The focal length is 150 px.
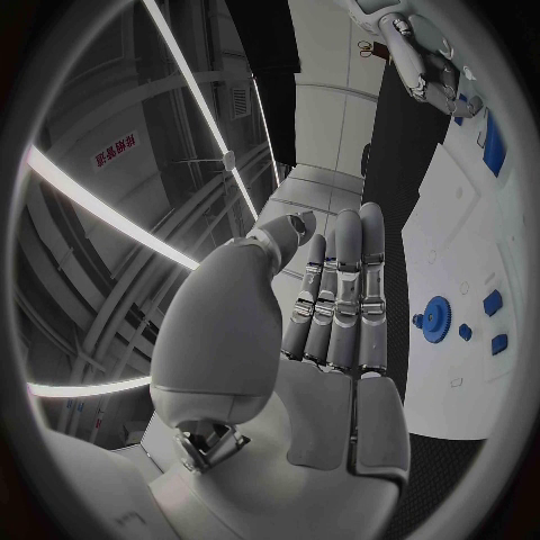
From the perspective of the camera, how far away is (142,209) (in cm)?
152.5

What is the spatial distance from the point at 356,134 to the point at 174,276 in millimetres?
2505

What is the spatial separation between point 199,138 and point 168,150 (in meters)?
0.65

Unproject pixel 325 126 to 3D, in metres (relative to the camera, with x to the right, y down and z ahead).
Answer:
(0.543, -1.182, 1.268)

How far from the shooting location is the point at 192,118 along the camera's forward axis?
75.67 inches

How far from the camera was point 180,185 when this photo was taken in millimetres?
2303

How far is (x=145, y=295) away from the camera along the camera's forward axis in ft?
5.37

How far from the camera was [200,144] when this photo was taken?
2323 millimetres

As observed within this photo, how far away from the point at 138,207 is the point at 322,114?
2.29 meters

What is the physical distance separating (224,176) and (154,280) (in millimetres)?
1921

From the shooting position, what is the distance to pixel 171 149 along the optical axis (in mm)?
1893

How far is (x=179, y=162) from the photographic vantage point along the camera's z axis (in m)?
2.06

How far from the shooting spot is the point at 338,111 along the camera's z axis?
106.7cm

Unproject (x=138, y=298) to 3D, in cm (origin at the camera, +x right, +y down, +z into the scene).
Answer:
(-172.1, 29.0, 153.3)
